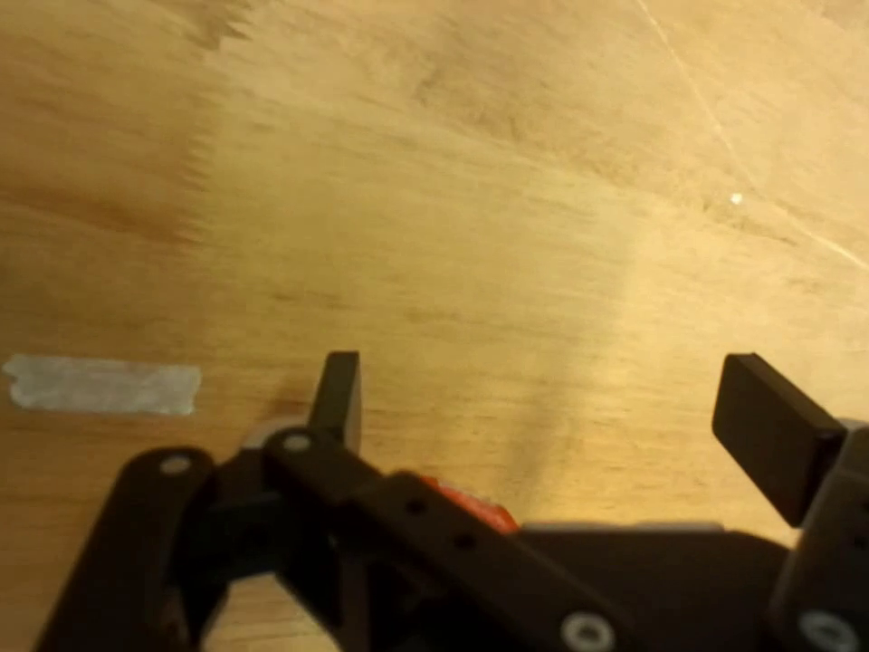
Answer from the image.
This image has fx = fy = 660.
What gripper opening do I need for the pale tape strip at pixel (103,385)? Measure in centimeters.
1.3 cm.
